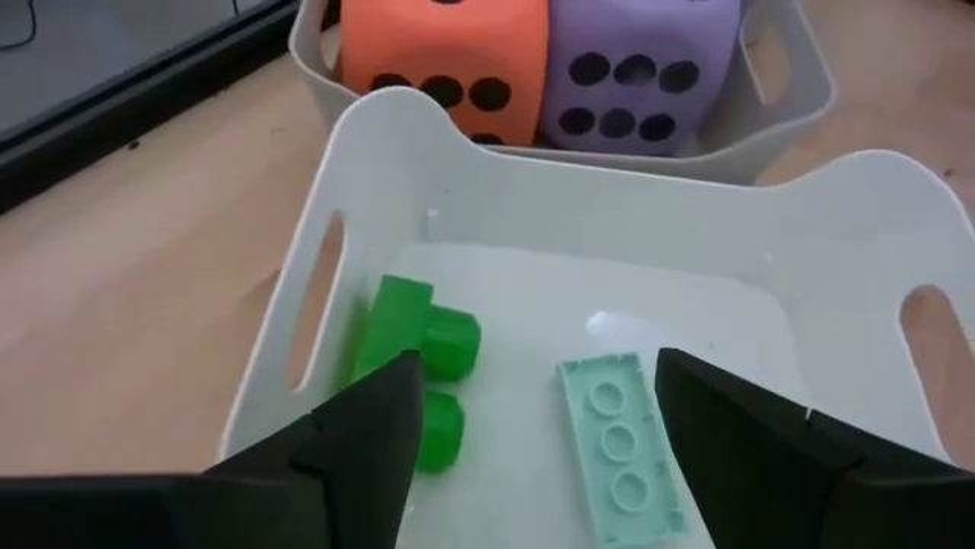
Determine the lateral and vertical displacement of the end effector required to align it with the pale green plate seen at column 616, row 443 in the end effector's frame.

right by 3.6 cm, down by 6.5 cm

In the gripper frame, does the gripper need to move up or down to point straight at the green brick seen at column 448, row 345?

down

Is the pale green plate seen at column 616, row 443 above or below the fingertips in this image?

below

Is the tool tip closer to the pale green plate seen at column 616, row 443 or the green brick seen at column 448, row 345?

green brick

